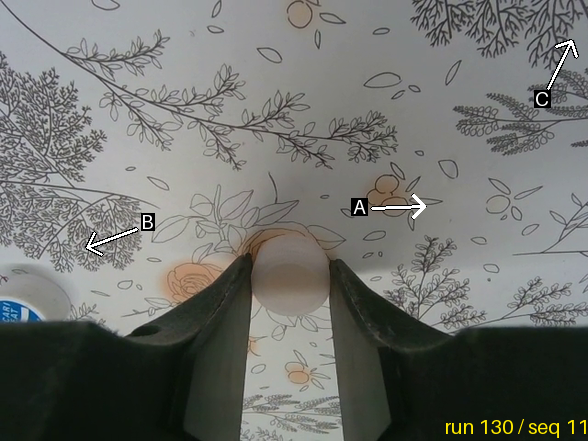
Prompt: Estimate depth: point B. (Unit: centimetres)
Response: ~15 cm

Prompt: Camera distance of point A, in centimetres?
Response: ~13 cm

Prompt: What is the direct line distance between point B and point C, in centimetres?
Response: ~19 cm

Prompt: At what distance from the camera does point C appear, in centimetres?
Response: ~10 cm

